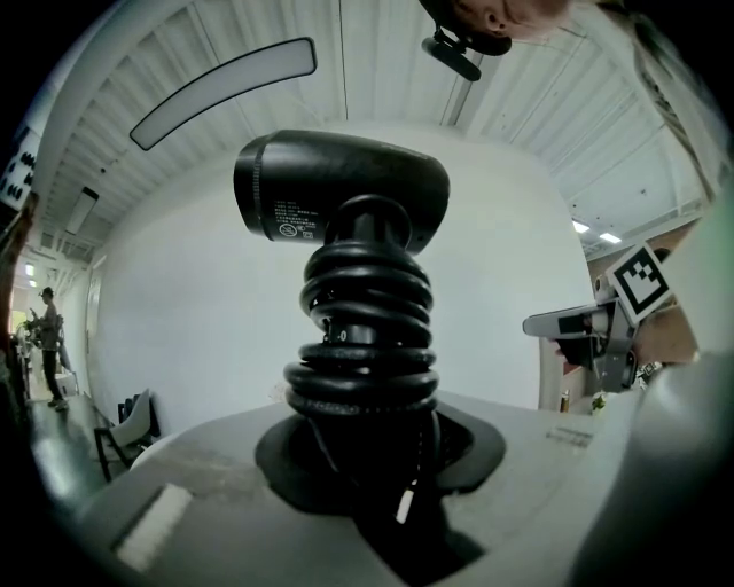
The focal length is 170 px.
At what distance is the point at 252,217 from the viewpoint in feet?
0.305

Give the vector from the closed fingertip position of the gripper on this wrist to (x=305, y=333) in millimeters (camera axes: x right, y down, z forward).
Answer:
(-274, 99, 570)

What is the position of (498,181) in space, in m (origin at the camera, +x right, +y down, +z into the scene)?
(0.821, -0.735, 0.835)

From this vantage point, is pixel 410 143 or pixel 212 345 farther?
pixel 410 143

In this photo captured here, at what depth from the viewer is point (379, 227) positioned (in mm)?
90

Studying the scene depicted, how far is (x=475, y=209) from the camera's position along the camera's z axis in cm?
78.9

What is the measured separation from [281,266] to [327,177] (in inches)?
29.23

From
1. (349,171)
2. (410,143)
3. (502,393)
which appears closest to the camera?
(349,171)

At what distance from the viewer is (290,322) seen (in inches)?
26.96

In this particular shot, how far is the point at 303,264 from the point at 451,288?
658 millimetres

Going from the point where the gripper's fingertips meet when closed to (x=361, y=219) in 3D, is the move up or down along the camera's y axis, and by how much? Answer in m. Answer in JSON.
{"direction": "up", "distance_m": 0.096}

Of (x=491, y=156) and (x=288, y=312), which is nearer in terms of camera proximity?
(x=288, y=312)

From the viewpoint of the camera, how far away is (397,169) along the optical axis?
86 millimetres

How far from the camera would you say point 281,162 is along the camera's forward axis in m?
0.077

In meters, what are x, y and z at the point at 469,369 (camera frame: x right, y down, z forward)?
(0.435, 0.323, 0.662)

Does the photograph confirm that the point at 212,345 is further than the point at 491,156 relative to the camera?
No

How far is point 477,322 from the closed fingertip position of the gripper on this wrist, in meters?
0.754

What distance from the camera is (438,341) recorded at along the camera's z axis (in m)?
0.681

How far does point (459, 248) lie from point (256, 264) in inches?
37.80

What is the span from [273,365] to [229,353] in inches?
9.48

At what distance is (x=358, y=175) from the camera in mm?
85

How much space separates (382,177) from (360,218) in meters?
0.028

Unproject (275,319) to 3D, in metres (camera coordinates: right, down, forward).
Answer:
(-0.405, 0.100, 0.685)

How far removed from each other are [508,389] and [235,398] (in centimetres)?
130.3

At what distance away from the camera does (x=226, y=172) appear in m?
0.823

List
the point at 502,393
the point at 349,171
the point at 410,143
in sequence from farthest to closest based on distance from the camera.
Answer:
the point at 410,143 → the point at 502,393 → the point at 349,171

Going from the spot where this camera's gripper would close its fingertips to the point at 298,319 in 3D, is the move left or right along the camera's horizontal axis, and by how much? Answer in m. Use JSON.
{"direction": "left", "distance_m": 0.306}
